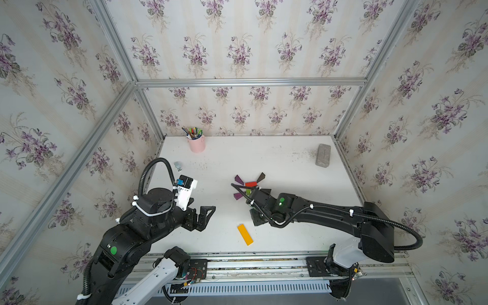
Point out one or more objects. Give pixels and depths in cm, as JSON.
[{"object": "yellow rectangular block", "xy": [247, 239], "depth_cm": 82.0}, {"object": "pink pen holder cup", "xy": [196, 148], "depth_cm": 112.9}, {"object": "grey board eraser", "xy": [323, 152], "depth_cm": 110.4}]
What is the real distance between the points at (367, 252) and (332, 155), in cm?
75.4
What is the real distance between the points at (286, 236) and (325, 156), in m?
0.518
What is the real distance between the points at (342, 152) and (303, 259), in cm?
73.2
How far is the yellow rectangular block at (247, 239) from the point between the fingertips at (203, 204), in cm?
32.9
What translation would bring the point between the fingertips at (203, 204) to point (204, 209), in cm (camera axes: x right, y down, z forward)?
2.5, -1.4, -9.9
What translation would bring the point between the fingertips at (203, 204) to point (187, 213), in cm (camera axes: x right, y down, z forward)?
-2.0, -0.4, -10.2
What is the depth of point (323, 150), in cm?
111.8
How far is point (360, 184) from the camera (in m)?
1.059
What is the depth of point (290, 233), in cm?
84.8
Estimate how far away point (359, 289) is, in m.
0.708
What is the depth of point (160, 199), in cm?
41.6
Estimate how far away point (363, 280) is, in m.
0.721
